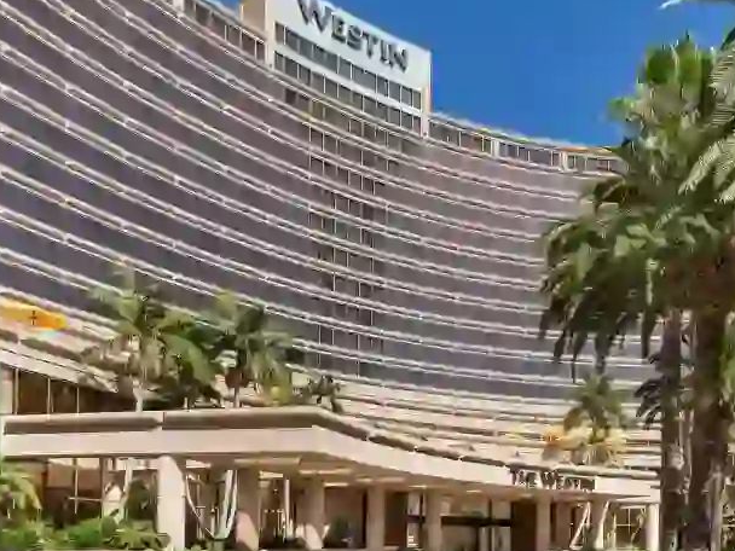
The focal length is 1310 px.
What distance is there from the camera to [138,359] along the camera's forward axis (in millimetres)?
56321

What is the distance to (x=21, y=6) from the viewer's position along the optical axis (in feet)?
250

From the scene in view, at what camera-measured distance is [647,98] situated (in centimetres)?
3044

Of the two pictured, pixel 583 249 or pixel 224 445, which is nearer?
pixel 583 249

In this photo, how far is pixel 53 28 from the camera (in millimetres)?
79115

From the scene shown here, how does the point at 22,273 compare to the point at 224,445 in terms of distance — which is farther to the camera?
the point at 22,273

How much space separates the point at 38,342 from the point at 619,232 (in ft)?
85.6

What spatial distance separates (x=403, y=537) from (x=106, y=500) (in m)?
24.4

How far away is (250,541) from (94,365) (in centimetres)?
1152

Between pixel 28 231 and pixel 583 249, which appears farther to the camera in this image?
pixel 28 231

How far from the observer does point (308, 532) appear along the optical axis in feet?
180

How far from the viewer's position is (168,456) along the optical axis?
43.1m

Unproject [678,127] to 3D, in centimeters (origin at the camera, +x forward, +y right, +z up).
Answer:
(2896, 701, 334)

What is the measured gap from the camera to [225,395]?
70.8m

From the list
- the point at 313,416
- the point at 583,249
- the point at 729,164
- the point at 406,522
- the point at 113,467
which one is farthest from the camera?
the point at 406,522

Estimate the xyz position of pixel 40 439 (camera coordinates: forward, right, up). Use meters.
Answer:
(45.51, -10.92, -5.50)

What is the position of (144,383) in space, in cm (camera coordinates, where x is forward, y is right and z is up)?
(5587, -922, -449)

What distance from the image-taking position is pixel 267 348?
6743 cm

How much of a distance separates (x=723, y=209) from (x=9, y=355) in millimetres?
28914

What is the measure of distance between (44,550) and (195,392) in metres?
26.8

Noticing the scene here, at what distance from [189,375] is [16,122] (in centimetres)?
2407

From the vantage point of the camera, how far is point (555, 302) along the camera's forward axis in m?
41.1

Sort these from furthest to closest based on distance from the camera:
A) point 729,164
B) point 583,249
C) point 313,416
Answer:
point 313,416 > point 583,249 > point 729,164
